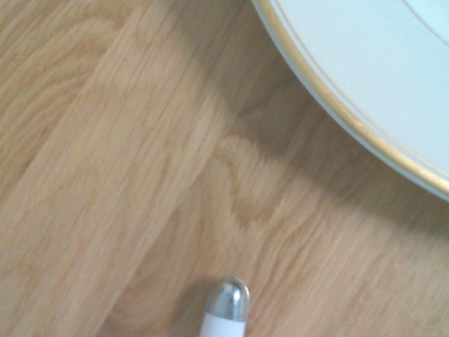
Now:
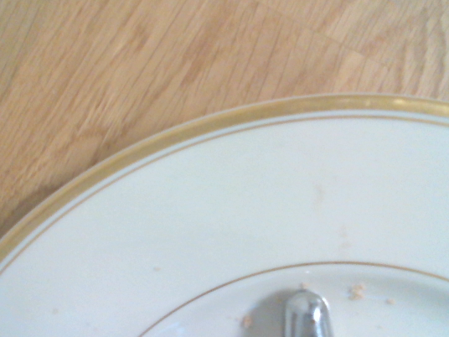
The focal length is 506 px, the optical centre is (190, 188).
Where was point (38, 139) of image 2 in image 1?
out of view
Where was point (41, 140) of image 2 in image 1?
out of view
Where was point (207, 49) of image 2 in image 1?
out of view
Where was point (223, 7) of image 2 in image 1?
out of view
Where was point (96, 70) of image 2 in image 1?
out of view
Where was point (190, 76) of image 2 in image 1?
out of view
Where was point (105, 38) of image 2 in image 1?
out of view
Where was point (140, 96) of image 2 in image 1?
out of view
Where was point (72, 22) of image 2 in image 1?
out of view
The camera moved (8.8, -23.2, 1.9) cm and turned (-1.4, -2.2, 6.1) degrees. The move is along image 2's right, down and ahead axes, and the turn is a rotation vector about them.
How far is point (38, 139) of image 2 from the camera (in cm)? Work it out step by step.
Same point in image 1: out of view, so can't triangulate
Depth by eye ≈ 16.8 cm
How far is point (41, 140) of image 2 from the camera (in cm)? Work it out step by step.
Same point in image 1: out of view, so can't triangulate
Depth by eye ≈ 16.8 cm
